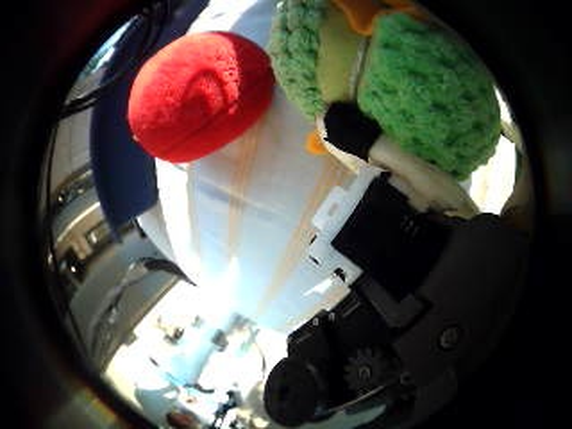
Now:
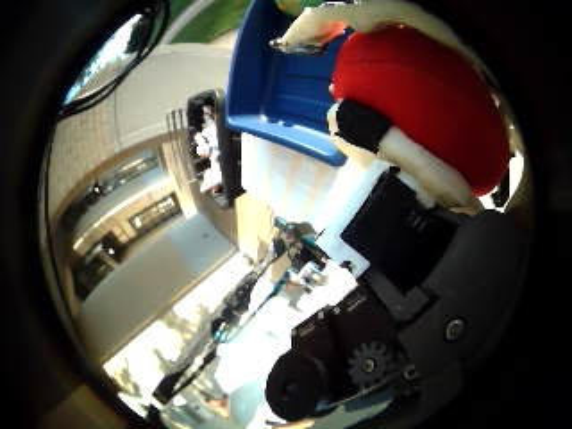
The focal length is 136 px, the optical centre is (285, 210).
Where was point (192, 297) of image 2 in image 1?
[148, 320]
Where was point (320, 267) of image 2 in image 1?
hidden
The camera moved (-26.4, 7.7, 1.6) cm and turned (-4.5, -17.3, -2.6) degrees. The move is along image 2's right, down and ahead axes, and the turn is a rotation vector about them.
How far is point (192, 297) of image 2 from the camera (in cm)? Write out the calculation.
Match in image 1: (148, 320)
Lens distortion: too large to triangulate
Estimated depth ≈ 221.5 cm
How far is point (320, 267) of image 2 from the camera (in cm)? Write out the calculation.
Match in image 1: hidden, so can't triangulate
Estimated depth ≈ 57.2 cm
